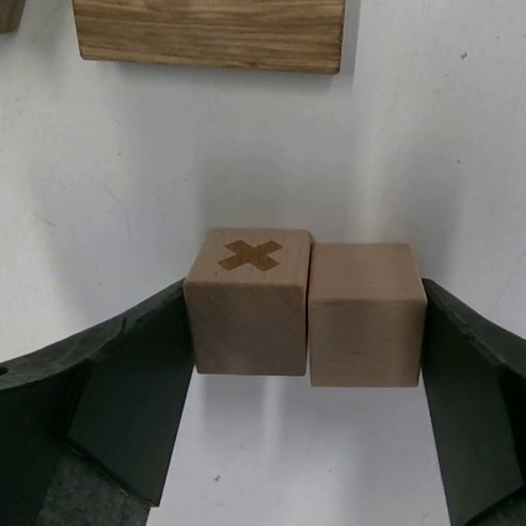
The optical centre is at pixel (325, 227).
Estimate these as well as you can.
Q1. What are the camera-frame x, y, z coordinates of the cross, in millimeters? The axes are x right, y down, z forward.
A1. [-18, 7, 129]

